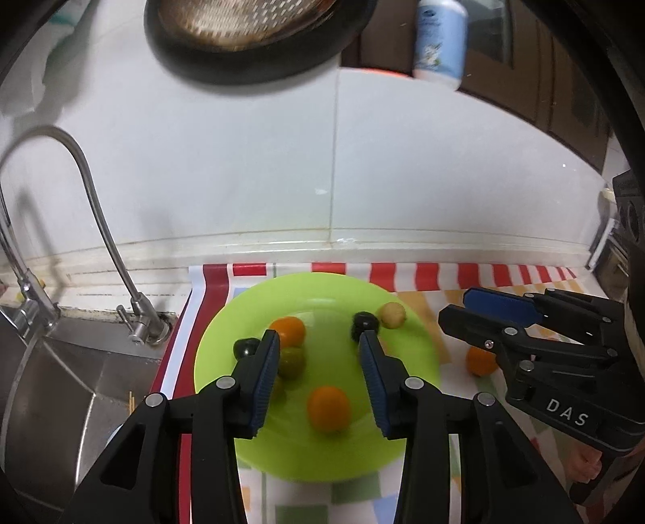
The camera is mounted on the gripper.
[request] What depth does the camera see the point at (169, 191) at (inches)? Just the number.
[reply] 9.3
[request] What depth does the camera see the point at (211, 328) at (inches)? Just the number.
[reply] 8.7
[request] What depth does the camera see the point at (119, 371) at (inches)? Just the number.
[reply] 8.0
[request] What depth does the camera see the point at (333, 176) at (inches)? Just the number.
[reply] 9.8
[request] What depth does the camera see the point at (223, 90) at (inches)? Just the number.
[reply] 7.0
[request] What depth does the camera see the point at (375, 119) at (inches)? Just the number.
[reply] 8.3
